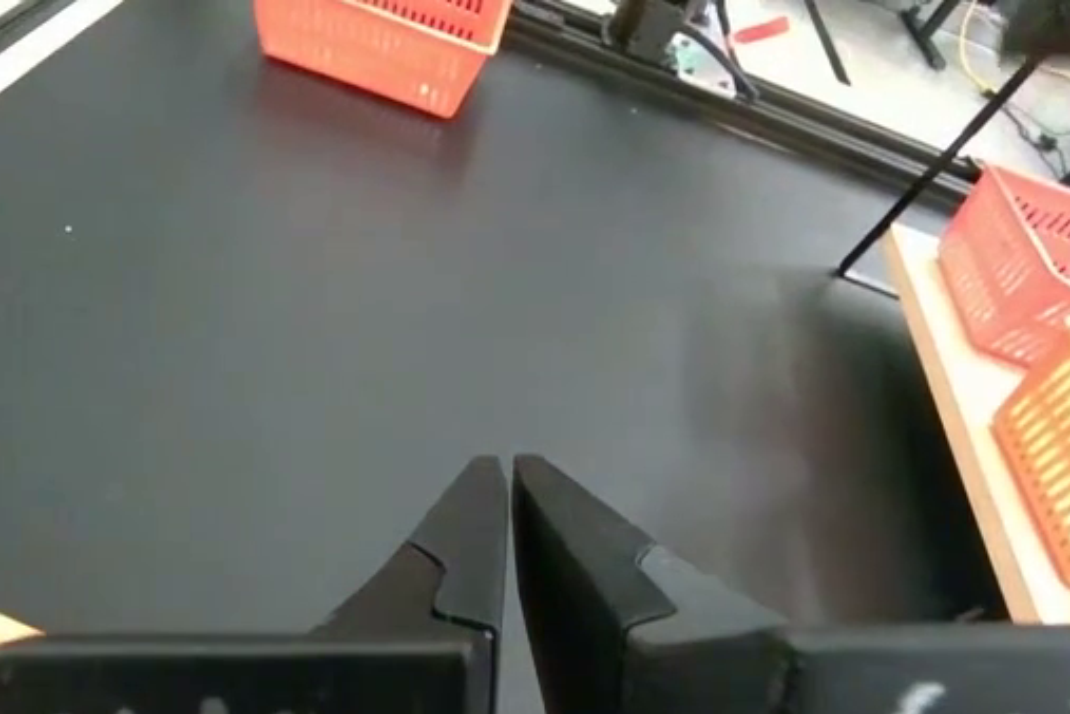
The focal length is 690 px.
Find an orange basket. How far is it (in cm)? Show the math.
Position in the image: (406, 49)
Edge pixels: (281, 59), (486, 59)
Span in pixels = 486 - 281 = 205 px
Real span ~ 12.9 cm
Distance from the camera = focal length * real span / span in pixels = 690 * 12.9 / 205 = 43.4 cm
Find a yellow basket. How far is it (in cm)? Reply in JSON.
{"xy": [1066, 415], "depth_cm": 28.3}
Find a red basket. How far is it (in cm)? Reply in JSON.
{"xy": [1043, 265], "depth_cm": 32.2}
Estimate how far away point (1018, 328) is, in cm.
33.9
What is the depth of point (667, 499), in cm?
30.7
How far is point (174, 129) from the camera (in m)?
0.363
